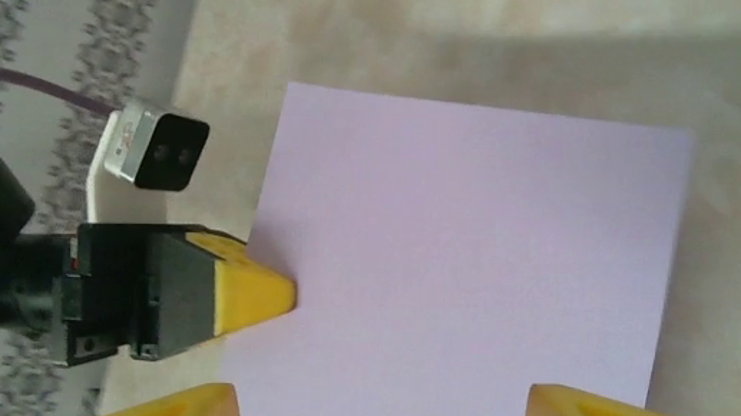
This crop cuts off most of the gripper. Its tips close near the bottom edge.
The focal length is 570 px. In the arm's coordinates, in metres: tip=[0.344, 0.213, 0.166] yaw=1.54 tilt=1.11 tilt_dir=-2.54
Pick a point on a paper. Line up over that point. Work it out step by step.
Paper: pixel (476, 254)
Where the gripper would land: (735, 407)
Gap right in the image ~ -0.061 m
Gap up in the image ~ 0.055 m
Image right, in the arm's axes = (cos(yaw), sin(yaw)) = (cos(1.54), sin(1.54)) = (0.031, 1.000)
Image up, in the arm's axes = (-sin(yaw), cos(yaw)) = (-1.000, 0.031)
Move = gap right * image right + gap up * image up = -0.061 * (0.031, 1.000) + 0.055 * (-1.000, 0.031) = (-0.057, -0.059) m
New position = tip + move = (0.344, 0.213) + (-0.057, -0.059) = (0.287, 0.154) m
Length of the move = sqrt((-0.057)**2 + (-0.059)**2) = 0.082 m
Lined up already (within 0.02 m)? 0.082 >= 0.02, so no
